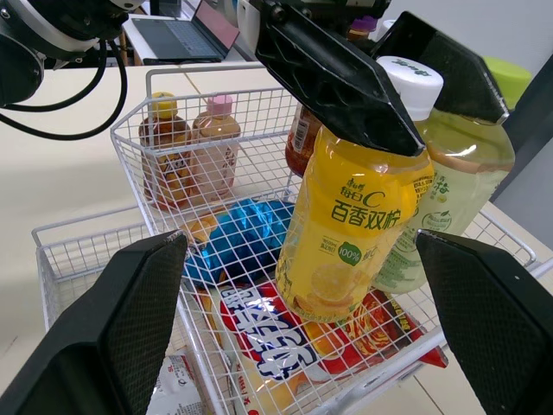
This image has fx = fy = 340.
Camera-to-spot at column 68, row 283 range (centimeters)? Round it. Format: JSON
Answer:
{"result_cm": 35}
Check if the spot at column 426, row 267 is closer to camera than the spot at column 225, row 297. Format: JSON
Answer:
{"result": true}
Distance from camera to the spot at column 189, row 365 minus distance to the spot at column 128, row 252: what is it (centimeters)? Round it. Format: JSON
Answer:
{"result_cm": 22}
